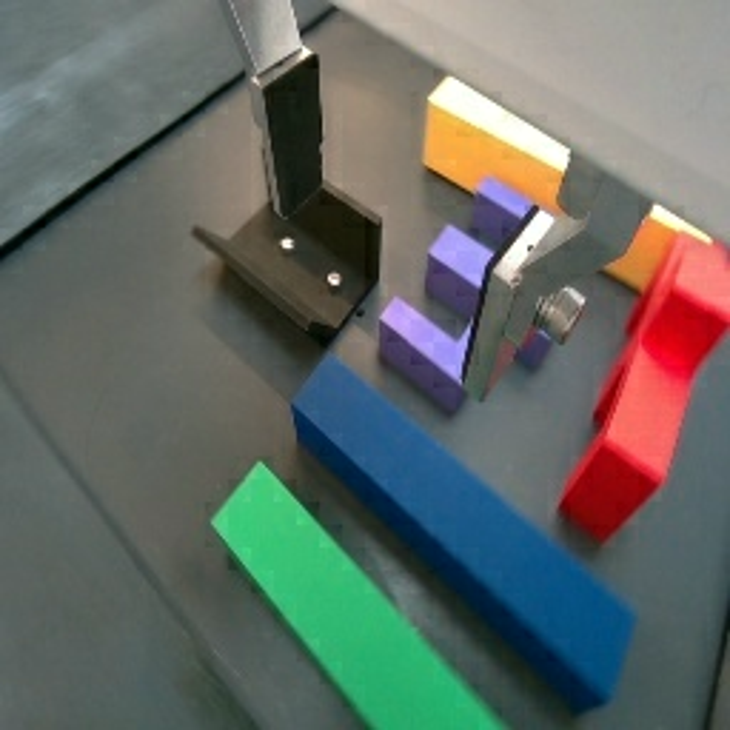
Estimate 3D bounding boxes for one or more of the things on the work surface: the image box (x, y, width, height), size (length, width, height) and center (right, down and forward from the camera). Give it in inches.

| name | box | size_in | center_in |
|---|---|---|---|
| blue rectangular block | [291, 356, 342, 354] | [7.7, 1.7, 1.5] | [1.7, 2.7, 10.2] |
| purple block | [379, 297, 89, 116] | [2.6, 1.1, 1.2] | [1.6, -0.1, 12.4] |
| purple block | [425, 225, 68, 94] | [1.7, 1.4, 1.2] | [2.9, -2.1, 13.8] |

